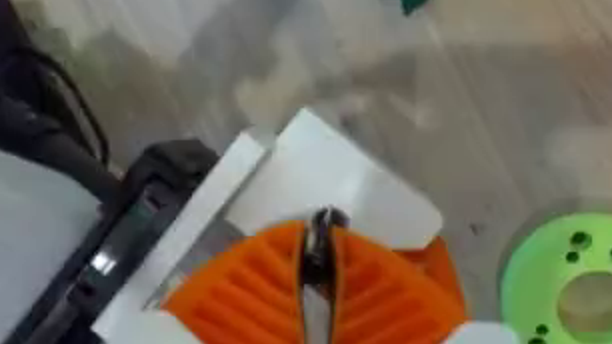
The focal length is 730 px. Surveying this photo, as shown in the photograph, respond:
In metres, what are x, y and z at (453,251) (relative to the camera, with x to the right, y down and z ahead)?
(0.077, 0.042, 0.382)

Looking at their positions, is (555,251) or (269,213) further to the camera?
(555,251)

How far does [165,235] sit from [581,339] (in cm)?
24.5

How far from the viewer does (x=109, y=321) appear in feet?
0.663

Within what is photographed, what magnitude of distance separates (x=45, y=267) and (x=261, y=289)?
7.1cm

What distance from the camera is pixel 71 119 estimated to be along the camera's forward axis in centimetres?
40.4

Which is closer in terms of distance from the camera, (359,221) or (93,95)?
(359,221)

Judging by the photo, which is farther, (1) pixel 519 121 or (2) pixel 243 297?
(1) pixel 519 121

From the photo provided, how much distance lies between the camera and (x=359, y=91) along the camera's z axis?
0.378 metres

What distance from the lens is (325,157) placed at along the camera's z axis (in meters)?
0.207

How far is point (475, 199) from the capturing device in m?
0.376

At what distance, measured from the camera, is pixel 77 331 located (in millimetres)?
213

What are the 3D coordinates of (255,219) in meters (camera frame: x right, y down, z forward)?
(-0.015, 0.014, 0.208)

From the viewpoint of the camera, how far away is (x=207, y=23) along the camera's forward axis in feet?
1.267

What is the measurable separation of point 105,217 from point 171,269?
0.084 ft

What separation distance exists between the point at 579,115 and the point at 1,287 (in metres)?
0.279

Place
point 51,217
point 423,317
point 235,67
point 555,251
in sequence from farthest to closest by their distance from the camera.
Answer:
point 235,67 > point 555,251 > point 51,217 > point 423,317

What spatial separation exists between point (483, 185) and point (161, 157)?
0.212 metres

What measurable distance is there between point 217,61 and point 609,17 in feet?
0.639

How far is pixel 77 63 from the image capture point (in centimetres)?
40.2

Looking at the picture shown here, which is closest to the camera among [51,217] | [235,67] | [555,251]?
[51,217]

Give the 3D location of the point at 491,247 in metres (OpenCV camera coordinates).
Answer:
(0.096, 0.039, 0.378)

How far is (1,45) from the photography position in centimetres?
39.3
